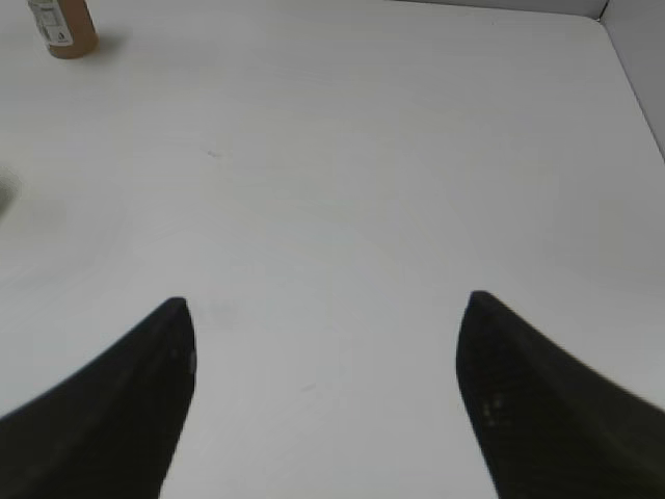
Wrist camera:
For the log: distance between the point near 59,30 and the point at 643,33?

0.577 m

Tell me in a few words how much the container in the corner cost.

Can't tell its price from the photo.

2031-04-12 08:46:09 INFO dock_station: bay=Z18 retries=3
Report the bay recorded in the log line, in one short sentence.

The bay recorded is Z18.

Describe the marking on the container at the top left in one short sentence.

It has a pale label with a dark, drop-like or flame-like symbol on it.

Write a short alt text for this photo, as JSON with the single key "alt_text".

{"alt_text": "Two black gripper fingers over a mostly empty white surface, with a brown container partly visible in the top left corner"}

